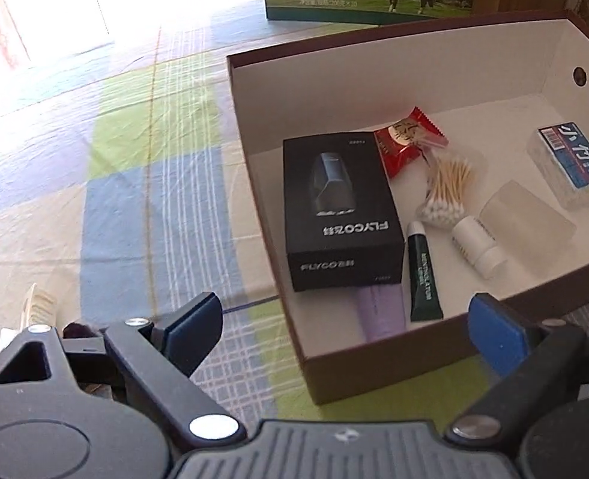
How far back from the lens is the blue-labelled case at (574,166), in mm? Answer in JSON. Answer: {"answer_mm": 348}
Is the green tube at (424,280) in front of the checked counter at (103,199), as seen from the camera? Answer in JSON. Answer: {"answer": true}
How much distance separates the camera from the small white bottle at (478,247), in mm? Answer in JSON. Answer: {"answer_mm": 328}
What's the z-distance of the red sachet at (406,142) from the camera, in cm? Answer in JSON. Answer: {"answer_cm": 38.4}
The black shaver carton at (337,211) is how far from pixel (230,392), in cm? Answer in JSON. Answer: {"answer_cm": 15.4}
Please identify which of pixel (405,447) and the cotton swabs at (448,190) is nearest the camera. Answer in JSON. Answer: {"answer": "pixel (405,447)"}
